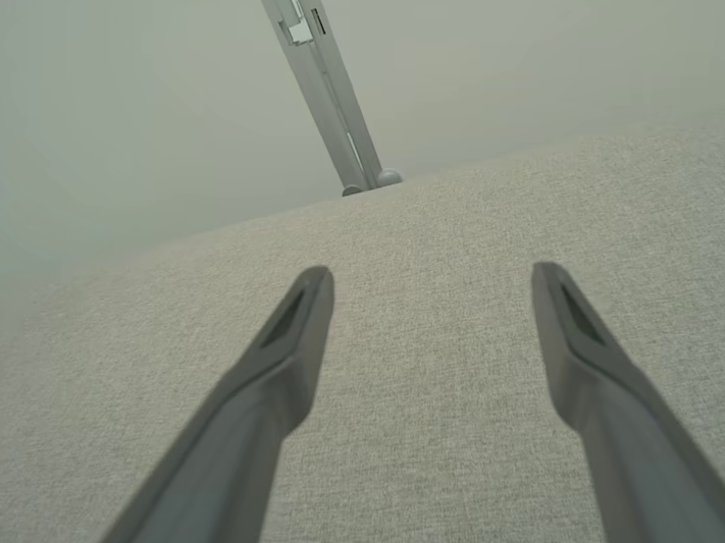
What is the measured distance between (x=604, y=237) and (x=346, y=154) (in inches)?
22.35

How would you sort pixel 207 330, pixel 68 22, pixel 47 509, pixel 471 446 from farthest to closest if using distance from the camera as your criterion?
pixel 68 22 → pixel 207 330 → pixel 47 509 → pixel 471 446

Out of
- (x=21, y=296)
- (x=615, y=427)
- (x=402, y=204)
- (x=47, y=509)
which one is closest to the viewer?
(x=615, y=427)

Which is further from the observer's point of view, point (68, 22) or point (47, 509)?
point (68, 22)

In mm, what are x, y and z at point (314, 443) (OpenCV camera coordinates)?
(-22, 84, 253)

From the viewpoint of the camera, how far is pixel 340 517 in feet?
0.725

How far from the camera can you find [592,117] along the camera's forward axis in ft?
2.374

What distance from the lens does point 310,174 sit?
2.740 ft

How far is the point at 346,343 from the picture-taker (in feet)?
0.982

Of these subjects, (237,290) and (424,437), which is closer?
(424,437)

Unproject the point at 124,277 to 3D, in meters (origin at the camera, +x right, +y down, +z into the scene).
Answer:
(-0.224, 0.005, 0.502)

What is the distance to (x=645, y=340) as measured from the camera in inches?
9.05

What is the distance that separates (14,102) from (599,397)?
98.3 centimetres

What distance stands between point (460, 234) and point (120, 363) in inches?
9.98

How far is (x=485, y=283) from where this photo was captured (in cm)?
29.9

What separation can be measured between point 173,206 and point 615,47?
0.751m

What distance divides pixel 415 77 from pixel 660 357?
60.5 cm

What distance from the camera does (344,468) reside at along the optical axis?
0.779 feet

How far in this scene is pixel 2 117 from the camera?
0.833 m

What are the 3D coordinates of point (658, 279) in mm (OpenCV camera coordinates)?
(159, 5, 256)

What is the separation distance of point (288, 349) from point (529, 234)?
0.271 m

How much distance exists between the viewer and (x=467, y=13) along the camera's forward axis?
663 millimetres

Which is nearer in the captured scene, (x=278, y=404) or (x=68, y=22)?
(x=278, y=404)
